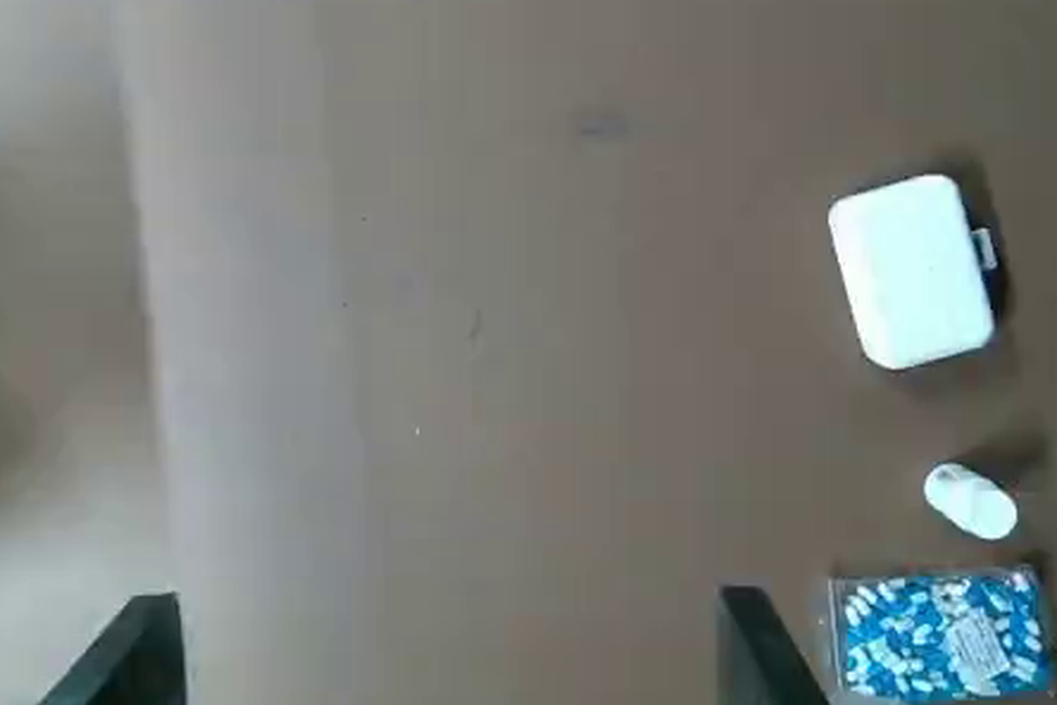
Width of the small white bottle at column 958, row 491 greater than 2 centimeters? True or false?
true

How wide does the hand have to open to take the blue pill packet at column 920, row 639?
8.2 centimeters

Please estimate the real-world length of the blue pill packet at column 920, row 639, taking its longest visible dimension.
13.5 centimeters

Compute the real length of the small white bottle at column 958, row 491.
6.1 centimeters

Tell me the distance between the camera and the small white bottle at column 958, row 491.
54.8 centimeters

